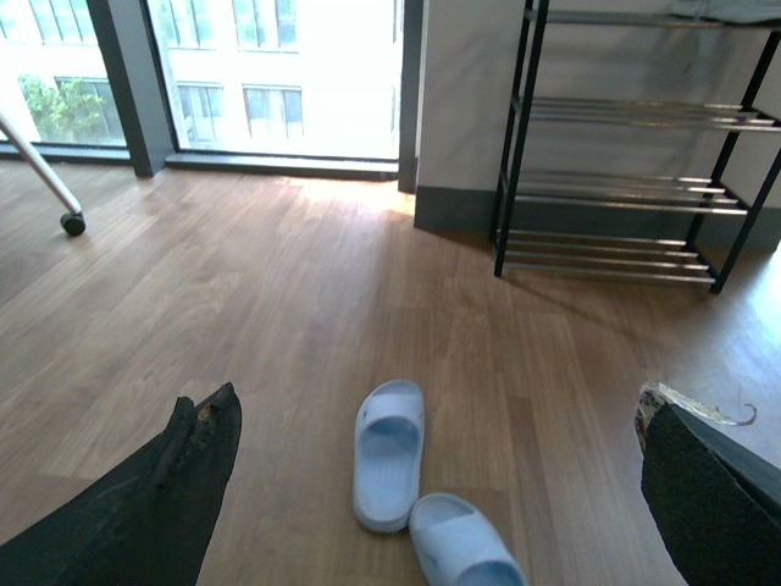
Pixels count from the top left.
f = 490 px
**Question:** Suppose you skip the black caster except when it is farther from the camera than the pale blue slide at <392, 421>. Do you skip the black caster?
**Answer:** no

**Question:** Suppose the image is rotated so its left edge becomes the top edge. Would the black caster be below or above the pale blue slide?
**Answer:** above

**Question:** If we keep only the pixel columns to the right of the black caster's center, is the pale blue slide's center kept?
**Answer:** yes

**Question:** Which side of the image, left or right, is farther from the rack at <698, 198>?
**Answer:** left

